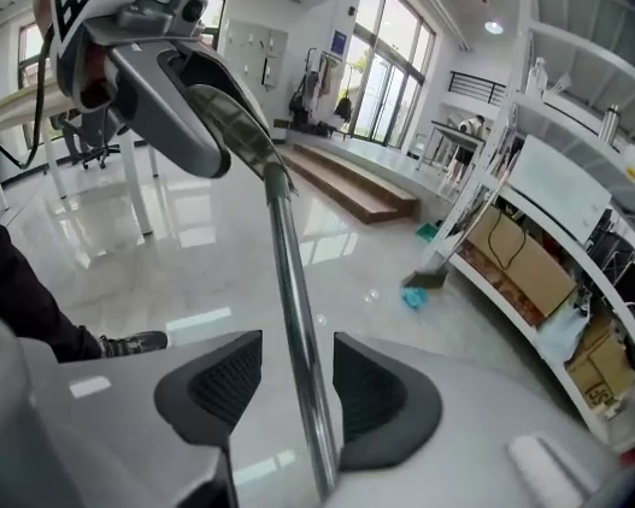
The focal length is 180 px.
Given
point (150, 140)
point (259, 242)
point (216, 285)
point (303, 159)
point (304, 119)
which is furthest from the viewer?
point (304, 119)

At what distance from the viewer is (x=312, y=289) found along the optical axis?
0.620 metres

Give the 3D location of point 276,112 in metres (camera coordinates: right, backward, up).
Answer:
(-0.647, -2.566, 2.405)

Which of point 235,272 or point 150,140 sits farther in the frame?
point 235,272

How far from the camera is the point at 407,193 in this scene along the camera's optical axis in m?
1.331

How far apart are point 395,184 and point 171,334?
1.703 m

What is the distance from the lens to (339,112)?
10.505 ft

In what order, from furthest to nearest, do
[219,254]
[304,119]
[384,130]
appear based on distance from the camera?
[384,130] > [304,119] > [219,254]

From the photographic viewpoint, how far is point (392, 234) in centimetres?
106.6

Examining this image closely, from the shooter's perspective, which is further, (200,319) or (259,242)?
(259,242)

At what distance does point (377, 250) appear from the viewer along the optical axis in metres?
0.891

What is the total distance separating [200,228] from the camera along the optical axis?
746mm

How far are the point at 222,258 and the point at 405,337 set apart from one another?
2.297ft

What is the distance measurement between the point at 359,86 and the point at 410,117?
7.012ft

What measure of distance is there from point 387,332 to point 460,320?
0.373 metres

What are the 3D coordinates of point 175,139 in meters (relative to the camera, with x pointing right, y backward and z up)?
(-0.072, -0.068, 0.060)

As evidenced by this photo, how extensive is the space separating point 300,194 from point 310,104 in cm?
265.9

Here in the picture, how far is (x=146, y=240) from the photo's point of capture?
59.9 centimetres

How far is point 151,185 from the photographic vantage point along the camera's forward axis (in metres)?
1.000

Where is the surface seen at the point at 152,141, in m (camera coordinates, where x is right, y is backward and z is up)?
(-0.086, -0.064, 0.060)

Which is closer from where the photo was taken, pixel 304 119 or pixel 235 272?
pixel 235 272

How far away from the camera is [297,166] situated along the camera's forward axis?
1695mm

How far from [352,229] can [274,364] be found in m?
0.791
